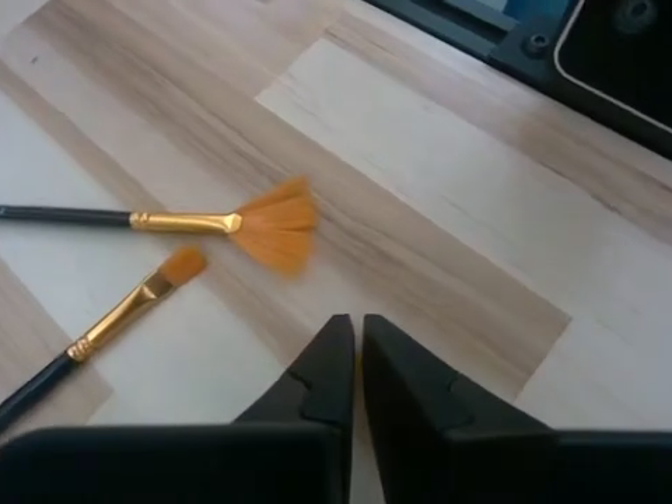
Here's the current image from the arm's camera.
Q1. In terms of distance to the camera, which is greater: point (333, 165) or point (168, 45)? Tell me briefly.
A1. It would be point (168, 45).

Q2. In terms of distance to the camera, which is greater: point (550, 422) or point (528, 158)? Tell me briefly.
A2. It would be point (528, 158).

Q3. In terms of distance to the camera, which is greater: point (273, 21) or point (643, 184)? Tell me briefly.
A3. It would be point (273, 21).

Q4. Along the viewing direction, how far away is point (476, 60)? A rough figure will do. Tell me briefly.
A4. Estimated at 5 inches.

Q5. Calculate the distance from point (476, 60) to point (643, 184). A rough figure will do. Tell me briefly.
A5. roughly 2 inches

